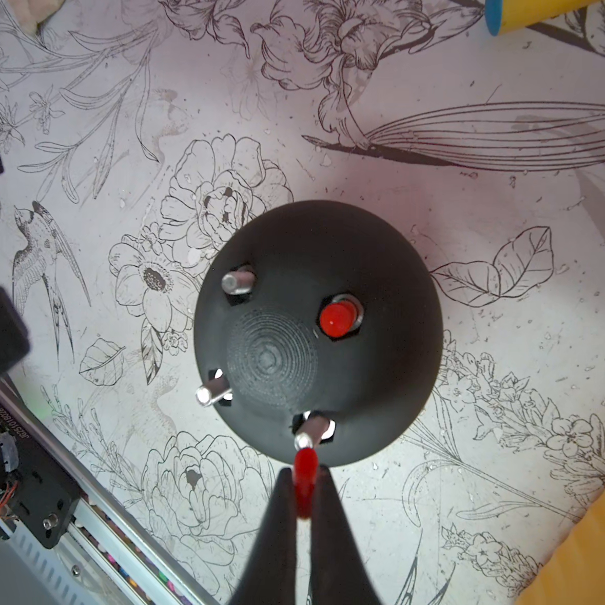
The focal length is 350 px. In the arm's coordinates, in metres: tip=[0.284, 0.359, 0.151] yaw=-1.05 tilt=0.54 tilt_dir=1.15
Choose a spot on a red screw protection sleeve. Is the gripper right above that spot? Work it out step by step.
Red screw protection sleeve: at (304, 483)
Going straight down, the gripper lands at: (331, 440)
Offset right in the image ~ 0.003 m
Offset up in the image ~ 0.005 m (measured in the arm's xy plane; from this camera angle, the point appears below the landing spot)
Image right, in the arm's axes = (cos(yaw), sin(yaw)) = (cos(-1.05), sin(-1.05)) = (0.498, -0.867)
Image up, in the arm's axes = (-sin(yaw), cos(yaw)) = (0.867, 0.498)
Move = offset right * image right + offset up * image up = 0.003 * (0.498, -0.867) + 0.005 * (0.867, 0.498) = (0.006, 0.000) m
New position = tip + move = (0.284, 0.359) + (0.006, 0.000) = (0.290, 0.359) m
Distance to move = sqrt(0.006**2 + 0.000**2) = 0.006 m
Lined up (within 0.02 m)? 0.006 < 0.02, so yes
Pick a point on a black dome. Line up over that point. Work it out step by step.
Black dome: at (317, 331)
Going straight down, the gripper lands at: (331, 440)
Offset right in the image ~ -0.003 m
Offset up in the image ~ 0.037 m
Image right, in the arm's axes = (cos(yaw), sin(yaw)) = (cos(-1.05), sin(-1.05)) = (0.498, -0.867)
Image up, in the arm's axes = (-sin(yaw), cos(yaw)) = (0.867, 0.498)
Move = offset right * image right + offset up * image up = -0.003 * (0.498, -0.867) + 0.037 * (0.867, 0.498) = (0.031, 0.021) m
New position = tip + move = (0.284, 0.359) + (0.031, 0.021) = (0.315, 0.380) m
Distance to move = sqrt(0.031**2 + 0.021**2) = 0.037 m
Already lined up (within 0.02 m)? 0.037 >= 0.02, so no
